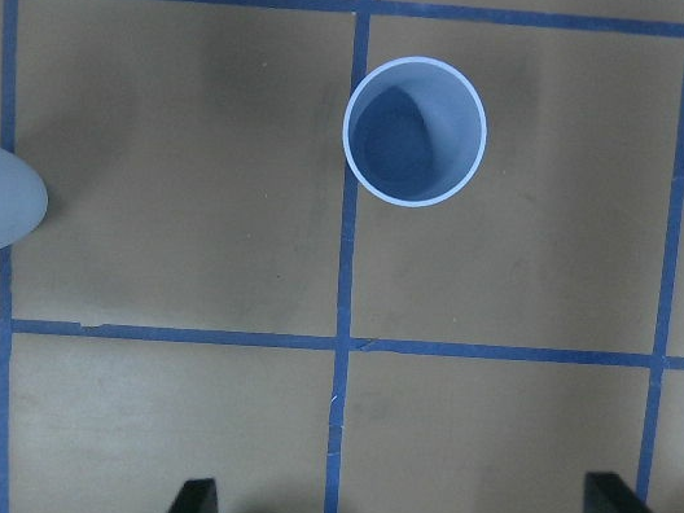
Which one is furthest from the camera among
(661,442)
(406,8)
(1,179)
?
(661,442)

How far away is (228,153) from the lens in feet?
1.402

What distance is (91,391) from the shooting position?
443 mm

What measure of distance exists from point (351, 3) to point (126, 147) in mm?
186

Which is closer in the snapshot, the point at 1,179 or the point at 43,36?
the point at 1,179

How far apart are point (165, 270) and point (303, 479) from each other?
0.613 ft

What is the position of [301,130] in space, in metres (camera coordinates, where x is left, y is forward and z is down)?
(0.029, 0.426, -0.089)

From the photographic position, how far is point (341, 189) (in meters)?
0.430

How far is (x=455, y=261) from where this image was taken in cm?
43.6

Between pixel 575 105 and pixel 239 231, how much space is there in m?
0.255

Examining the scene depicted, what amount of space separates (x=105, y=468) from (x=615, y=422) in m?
0.384

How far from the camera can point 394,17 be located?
42.0 centimetres

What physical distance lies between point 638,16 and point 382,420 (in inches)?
13.41

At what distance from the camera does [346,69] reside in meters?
0.423

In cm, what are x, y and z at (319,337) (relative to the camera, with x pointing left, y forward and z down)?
(1.7, 44.0, 5.9)

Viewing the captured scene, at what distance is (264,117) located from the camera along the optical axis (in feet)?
1.395

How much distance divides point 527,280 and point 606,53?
168 mm

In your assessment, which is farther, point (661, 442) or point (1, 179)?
point (661, 442)

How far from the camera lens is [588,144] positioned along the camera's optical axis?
428 mm

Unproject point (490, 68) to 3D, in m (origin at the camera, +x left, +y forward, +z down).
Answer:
(-0.104, 0.423, -0.132)

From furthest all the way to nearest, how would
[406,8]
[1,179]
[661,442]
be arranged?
[661,442] > [406,8] > [1,179]

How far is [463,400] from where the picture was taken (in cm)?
44.5
